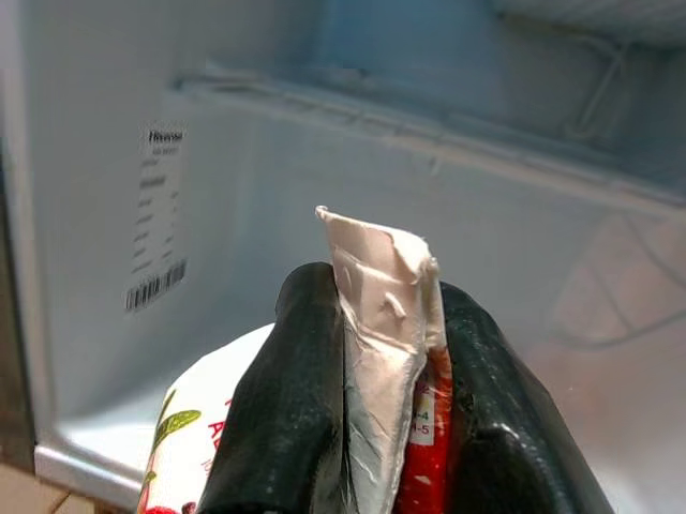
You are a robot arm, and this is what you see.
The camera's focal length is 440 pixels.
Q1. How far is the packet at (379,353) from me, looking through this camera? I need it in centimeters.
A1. 6.4 cm

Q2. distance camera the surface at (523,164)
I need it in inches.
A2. 12.3 in

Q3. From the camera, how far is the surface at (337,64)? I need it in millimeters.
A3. 459 mm

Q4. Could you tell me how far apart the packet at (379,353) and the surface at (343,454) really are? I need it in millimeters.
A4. 16 mm

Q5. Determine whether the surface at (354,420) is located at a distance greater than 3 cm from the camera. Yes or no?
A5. yes

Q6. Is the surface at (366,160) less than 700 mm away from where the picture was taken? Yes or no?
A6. yes

